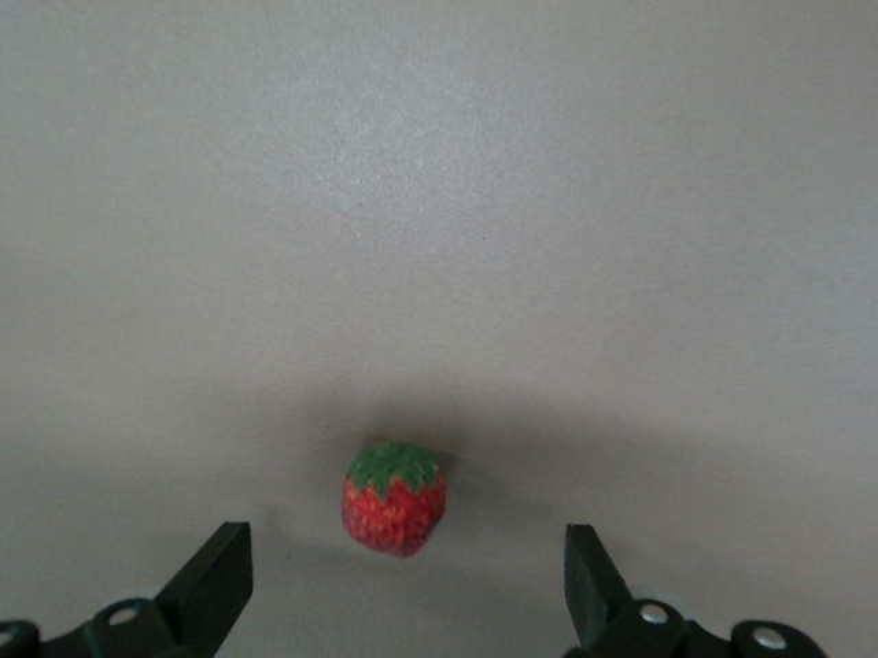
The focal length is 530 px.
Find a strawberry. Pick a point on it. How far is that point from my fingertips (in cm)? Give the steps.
Where the fingertips would meet: at (409, 535), depth ≈ 16.4 cm
Strawberry: at (394, 483), depth ≈ 15.1 cm
Forward = object depth - fingertip depth = 15.1 - 16.4 = -1.3 cm
Right of the fingertips ≈ -0.4 cm
Down from the fingertips ≈ -2.0 cm
Distance = √(forward² + right² + down²) = √((-1.3)² + (-0.4)² + (-2.0)²) = 2.4 cm
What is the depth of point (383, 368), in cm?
17.3
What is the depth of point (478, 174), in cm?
16.8
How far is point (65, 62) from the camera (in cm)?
16.7
